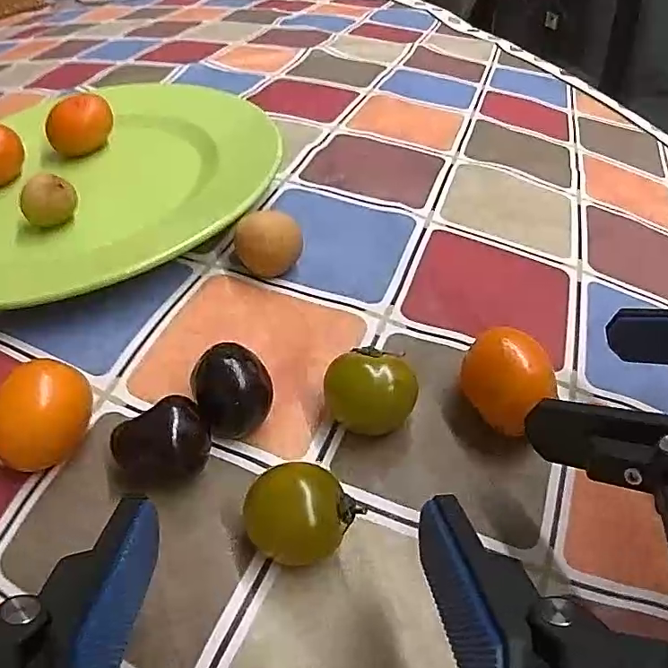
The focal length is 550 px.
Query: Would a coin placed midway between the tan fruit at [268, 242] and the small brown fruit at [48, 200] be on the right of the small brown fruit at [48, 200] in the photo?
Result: Yes
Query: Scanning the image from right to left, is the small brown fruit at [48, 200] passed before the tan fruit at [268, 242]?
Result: No
